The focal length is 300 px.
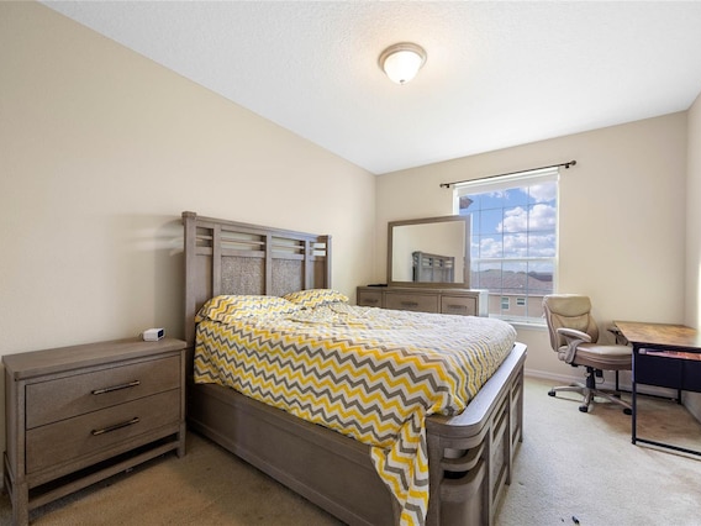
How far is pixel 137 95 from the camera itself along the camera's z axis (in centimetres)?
220

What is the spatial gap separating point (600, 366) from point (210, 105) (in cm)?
410

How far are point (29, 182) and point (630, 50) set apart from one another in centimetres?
396

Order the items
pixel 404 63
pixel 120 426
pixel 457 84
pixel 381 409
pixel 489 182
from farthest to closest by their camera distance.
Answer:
pixel 489 182 → pixel 457 84 → pixel 404 63 → pixel 120 426 → pixel 381 409

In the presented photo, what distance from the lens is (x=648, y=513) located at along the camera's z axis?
60.7 inches

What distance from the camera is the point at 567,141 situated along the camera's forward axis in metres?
3.45

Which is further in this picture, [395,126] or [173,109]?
[395,126]

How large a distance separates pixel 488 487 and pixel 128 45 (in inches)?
136

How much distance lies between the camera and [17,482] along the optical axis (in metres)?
1.39

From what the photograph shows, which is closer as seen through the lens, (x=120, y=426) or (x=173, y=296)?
(x=120, y=426)

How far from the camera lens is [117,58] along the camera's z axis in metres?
2.10

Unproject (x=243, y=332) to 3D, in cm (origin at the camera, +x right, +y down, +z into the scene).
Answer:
(-68, 44, 191)

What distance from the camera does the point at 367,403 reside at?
1.32 meters

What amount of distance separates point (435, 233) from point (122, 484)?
12.9 ft

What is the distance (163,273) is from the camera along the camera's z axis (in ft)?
7.66

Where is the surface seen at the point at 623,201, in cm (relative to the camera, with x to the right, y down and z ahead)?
(288, -64, 317)

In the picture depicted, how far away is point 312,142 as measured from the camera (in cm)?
368

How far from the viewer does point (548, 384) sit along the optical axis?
3360 mm

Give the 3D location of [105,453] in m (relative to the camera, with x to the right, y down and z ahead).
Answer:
(-1.35, 1.05, 1.65)

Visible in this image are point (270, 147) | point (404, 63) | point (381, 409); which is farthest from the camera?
point (270, 147)

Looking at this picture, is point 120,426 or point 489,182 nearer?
point 120,426

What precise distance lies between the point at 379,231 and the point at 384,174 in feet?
3.00

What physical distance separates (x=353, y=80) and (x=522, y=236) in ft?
9.11
